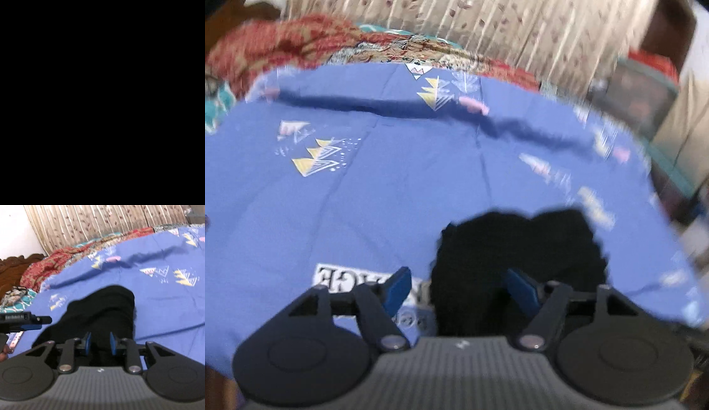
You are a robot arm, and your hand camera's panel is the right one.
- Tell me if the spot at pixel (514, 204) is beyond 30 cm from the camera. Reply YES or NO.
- YES
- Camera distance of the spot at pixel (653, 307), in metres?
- 0.294 m
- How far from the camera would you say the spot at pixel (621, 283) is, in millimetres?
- 317 mm
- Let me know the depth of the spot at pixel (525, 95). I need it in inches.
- 24.7 in
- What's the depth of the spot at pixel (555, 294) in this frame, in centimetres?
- 8.8 cm
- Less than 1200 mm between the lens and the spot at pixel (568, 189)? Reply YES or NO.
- YES
